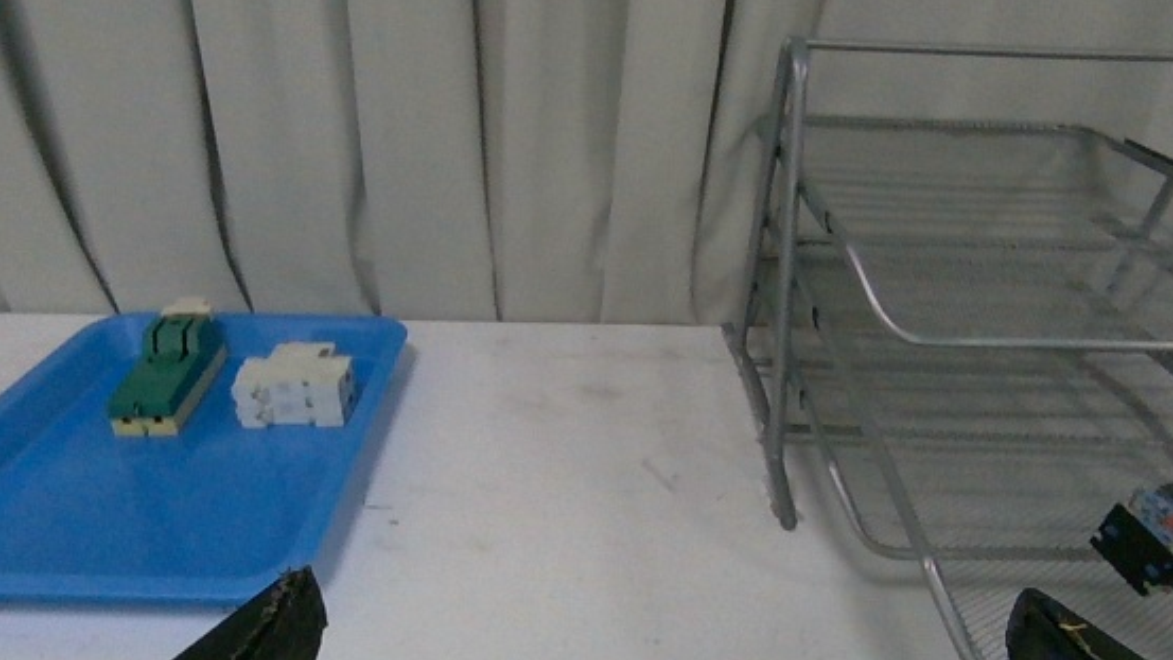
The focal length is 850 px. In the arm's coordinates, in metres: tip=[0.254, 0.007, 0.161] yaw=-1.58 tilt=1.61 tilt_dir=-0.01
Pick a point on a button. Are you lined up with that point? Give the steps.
Button: at (1169, 523)
Where the gripper would land if it went straight down: below the picture
Offset right in the picture ≈ 0.225 m
Offset up in the picture ≈ 0.185 m
Picture right, in the arm's axes = (cos(yaw), sin(yaw)) = (cos(-1.58), sin(-1.58)) = (-0.009, -1.000)
Picture up, in the arm's axes = (-sin(yaw), cos(yaw)) = (1.000, -0.009)
Move = offset right × picture right + offset up × picture up = 0.225 × (-0.009, -1.000) + 0.185 × (1.000, -0.009) = (0.183, -0.227) m
Target = tip + move = (0.254, 0.007) + (0.183, -0.227) = (0.437, -0.220) m
Length of the move = √(0.183² + (-0.227)²) = 0.292 m
Lined up (within 0.02 m)? 0.292 ≥ 0.02, so no
